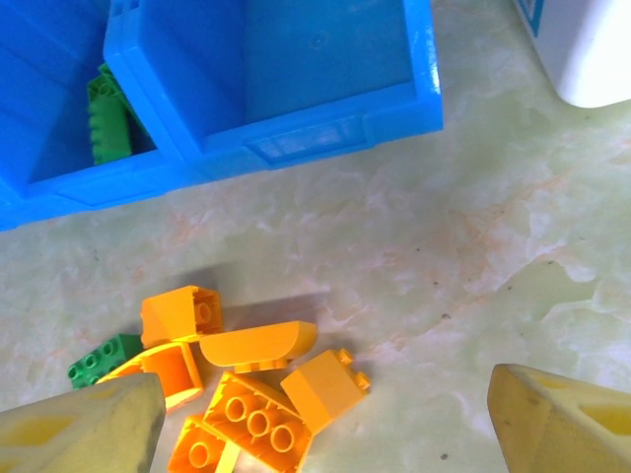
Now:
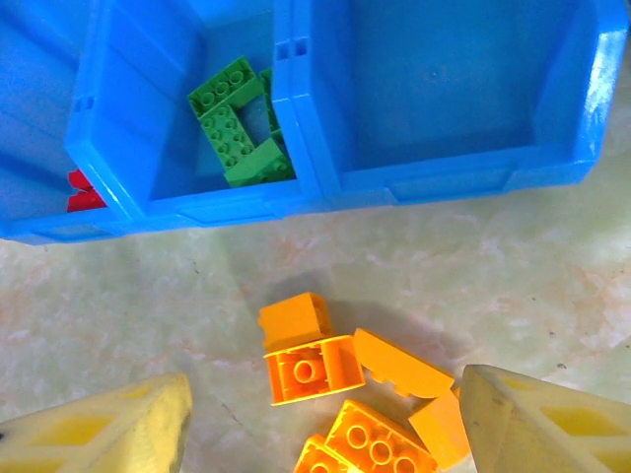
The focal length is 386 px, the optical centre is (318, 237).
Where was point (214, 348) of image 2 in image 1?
[110, 335]
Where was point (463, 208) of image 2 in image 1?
[349, 165]
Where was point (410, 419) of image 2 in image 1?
[283, 385]
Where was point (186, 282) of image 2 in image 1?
[86, 270]
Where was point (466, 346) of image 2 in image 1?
[353, 306]
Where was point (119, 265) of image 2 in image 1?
[23, 261]
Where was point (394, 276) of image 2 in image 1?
[283, 241]
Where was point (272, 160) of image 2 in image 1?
hidden
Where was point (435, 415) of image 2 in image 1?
[306, 379]
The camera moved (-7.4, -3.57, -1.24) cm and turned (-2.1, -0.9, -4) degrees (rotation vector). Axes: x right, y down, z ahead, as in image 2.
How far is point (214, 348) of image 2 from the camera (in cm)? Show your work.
Match in image 1: (110, 335)
Lens distortion: small
With the camera's turn undone = (110, 335) rotated by (2.1, 0.9, 4) degrees = (114, 305)
Parallax in x = 114 − 214 = -100 px
Pixels from centre = 114 − 318 = -204 px
Depth = (focal length × move right − pixels from centre × move ahead) / parallax = (386 × (-7.4) − (-204) × (-1.24)) / (-100) = (-2856.4 − 252.96) / (-100) = -3109.36 / (-100) = 31.1 cm
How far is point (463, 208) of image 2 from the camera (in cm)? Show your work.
Match in image 1: (349, 165)
Lens distortion: small
With the camera's turn undone = (349, 165) rotated by (2.1, 0.9, 4) degrees = (361, 153)
Parallax in x = 361 − 463 = -102 px
Pixels from centre = 361 − 318 = 43 px
Depth = (focal length × move right − pixels from centre × move ahead) / parallax = (386 × (-7.4) − 43 × (-1.24)) / (-102) = (-2856.4 − (-53.32)) / (-102) = -2803.08 / (-102) = 27.5 cm
